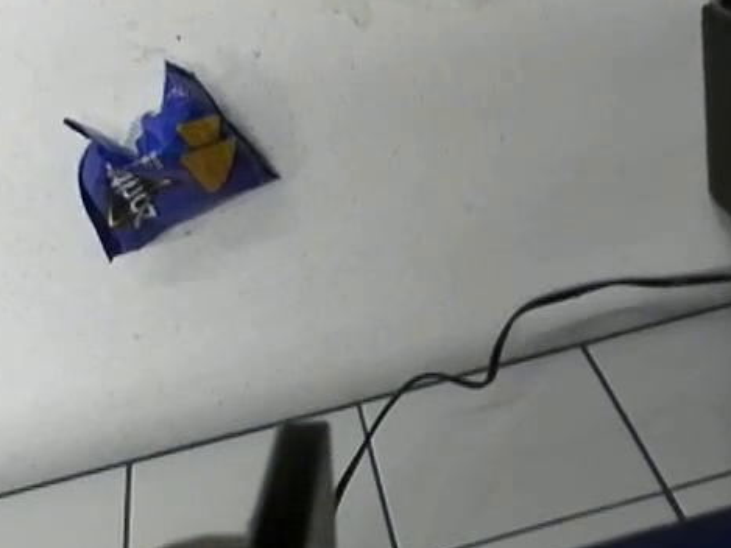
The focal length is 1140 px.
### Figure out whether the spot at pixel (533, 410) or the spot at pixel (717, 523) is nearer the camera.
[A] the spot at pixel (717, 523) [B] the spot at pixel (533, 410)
A

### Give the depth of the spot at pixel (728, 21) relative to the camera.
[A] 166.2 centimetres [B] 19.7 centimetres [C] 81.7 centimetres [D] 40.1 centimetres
C

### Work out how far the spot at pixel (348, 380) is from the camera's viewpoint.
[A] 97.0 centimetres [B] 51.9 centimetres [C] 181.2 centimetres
A

